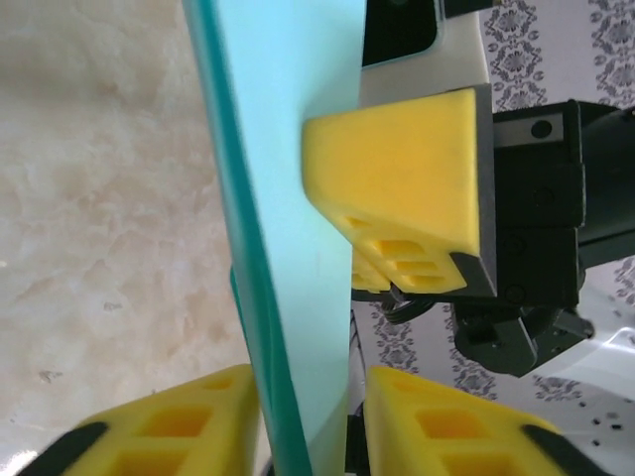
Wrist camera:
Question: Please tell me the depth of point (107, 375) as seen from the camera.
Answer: 23.8cm.

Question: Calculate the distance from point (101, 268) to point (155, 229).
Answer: 5.8cm.

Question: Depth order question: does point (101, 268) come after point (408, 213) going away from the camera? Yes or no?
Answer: Yes.

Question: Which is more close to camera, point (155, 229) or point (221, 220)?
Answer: Point (155, 229).

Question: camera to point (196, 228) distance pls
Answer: 34.5cm.

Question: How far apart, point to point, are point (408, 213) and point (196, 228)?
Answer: 30.4cm.

